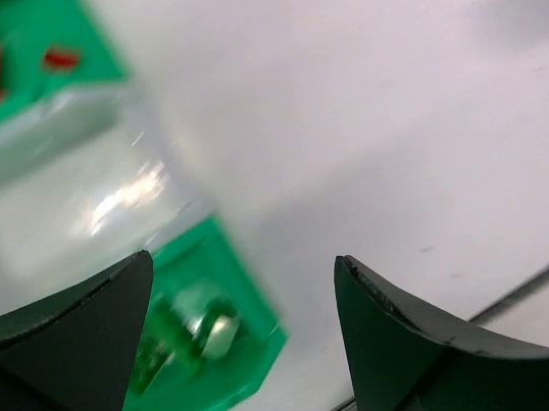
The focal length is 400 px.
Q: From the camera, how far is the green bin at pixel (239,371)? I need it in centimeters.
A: 29.4
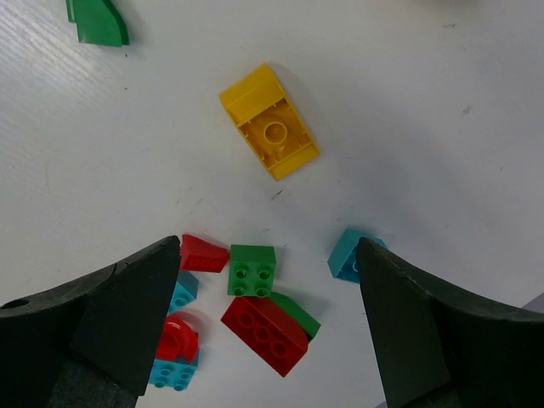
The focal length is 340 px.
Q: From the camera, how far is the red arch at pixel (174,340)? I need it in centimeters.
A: 25.9
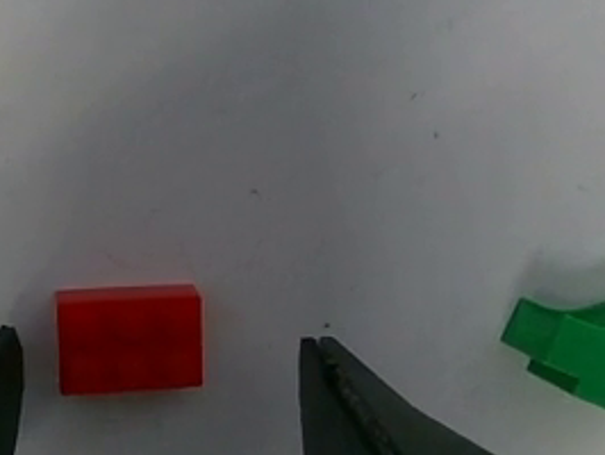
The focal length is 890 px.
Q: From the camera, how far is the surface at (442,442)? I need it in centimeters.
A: 9.8
